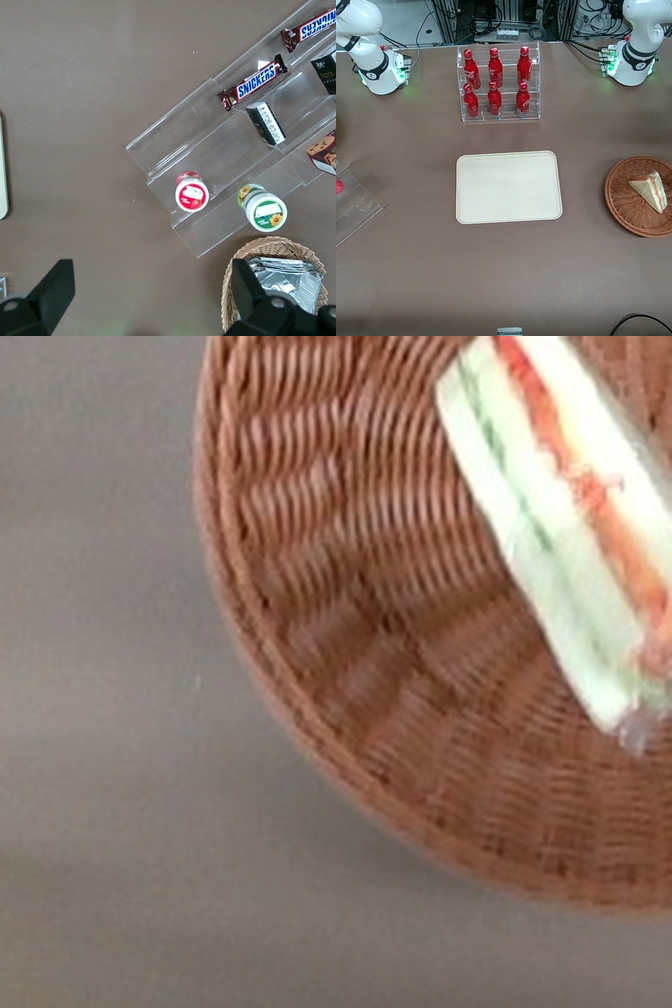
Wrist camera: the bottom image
the sandwich at (591, 531) distance from viewpoint = 0.383m
depth at the surface at (46, 957) = 0.587m
spatial distance the surface at (46, 957) to the sandwich at (591, 531) = 0.322m
camera depth of the surface at (46, 665) = 0.548m
the surface at (167, 623) to the surface at (132, 534) straight line = 0.035m
the surface at (46, 665) to the surface at (415, 527) dist = 0.159m
closest to lens, the surface at (415, 527) or the surface at (125, 954) = the surface at (415, 527)
